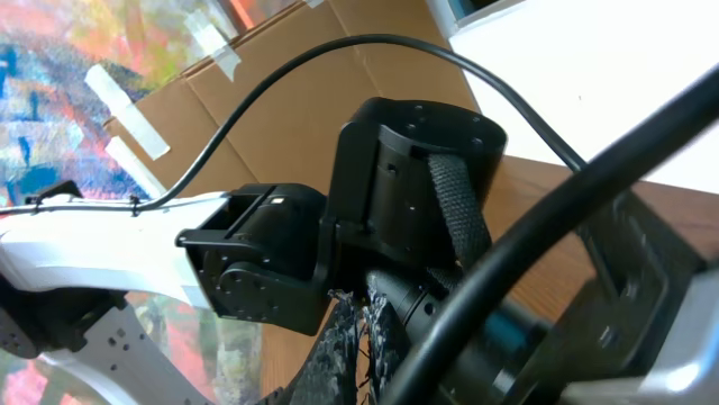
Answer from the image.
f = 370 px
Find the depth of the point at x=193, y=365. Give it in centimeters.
Somewhere near 101.6 centimeters.
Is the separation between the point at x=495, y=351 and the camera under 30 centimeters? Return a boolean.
true
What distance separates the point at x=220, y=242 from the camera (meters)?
Depth: 0.182 meters.
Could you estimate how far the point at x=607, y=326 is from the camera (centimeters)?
Roughly 10.1 centimeters from the viewpoint.
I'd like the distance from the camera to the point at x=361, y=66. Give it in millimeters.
Approximately 912 millimeters.
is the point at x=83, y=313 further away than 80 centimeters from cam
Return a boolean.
false
